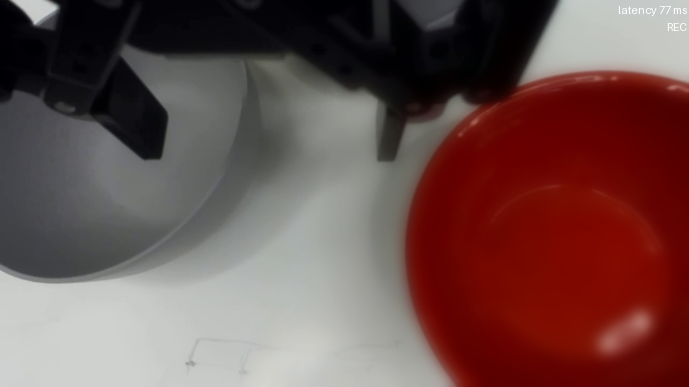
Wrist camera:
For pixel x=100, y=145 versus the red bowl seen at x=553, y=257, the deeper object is pixel x=100, y=145.
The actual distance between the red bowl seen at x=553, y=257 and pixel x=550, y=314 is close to 0.030 metres.
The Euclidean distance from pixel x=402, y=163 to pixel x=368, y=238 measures 0.051 metres.
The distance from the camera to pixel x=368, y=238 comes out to 0.231 metres.
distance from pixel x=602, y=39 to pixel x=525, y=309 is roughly 0.169 metres
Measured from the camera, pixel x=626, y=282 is 0.198 metres away.
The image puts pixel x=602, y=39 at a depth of 0.238 metres.
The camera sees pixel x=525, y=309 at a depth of 0.203 metres.
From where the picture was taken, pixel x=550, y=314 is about 0.200 metres away.
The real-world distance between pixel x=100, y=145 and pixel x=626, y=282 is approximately 0.329 metres.
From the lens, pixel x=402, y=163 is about 0.241 metres away.
